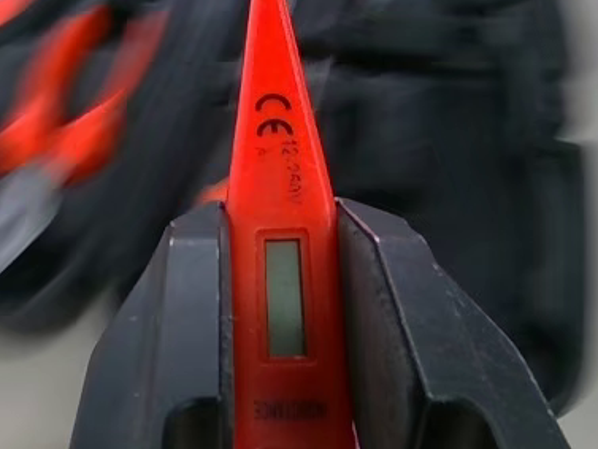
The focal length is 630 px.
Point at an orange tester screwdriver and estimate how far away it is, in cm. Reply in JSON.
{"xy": [294, 441], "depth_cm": 8.0}
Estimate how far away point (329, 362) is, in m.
0.082
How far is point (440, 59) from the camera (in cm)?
25.4
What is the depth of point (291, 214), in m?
0.091
